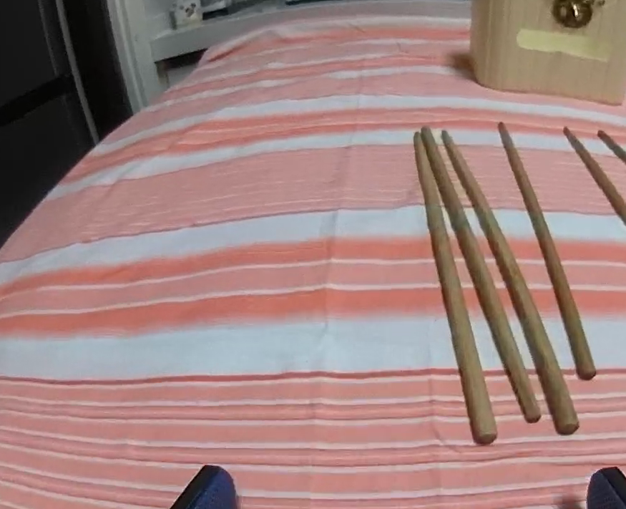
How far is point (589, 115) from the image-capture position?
31.3cm

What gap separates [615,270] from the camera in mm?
164

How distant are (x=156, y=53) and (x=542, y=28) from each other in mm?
668

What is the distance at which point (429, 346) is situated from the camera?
149 mm

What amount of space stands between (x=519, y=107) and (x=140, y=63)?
2.183 feet

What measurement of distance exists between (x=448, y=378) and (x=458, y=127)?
0.217 metres

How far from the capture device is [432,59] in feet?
1.509

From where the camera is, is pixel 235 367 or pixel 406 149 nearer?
pixel 235 367

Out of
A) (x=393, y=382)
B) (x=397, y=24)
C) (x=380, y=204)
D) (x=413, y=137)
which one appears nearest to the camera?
(x=393, y=382)

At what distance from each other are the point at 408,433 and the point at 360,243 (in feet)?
0.321

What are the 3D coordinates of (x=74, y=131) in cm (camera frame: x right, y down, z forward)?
(-49.5, -27.1, 79.0)

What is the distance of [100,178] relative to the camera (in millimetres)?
335

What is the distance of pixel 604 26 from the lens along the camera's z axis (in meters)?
0.300

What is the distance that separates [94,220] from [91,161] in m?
0.137

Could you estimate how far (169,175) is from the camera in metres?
0.304

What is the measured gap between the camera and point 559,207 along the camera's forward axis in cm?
20.6

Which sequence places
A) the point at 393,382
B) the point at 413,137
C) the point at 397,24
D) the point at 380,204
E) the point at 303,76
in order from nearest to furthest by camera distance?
1. the point at 393,382
2. the point at 380,204
3. the point at 413,137
4. the point at 303,76
5. the point at 397,24

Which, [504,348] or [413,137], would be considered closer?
[504,348]

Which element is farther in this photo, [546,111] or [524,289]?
[546,111]

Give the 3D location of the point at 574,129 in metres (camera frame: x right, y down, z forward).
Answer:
(0.191, -0.106, 0.288)

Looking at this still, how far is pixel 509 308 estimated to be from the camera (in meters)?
0.157

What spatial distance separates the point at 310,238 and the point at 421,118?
0.161 m

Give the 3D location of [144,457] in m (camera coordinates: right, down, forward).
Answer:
(-0.061, 0.064, 0.133)
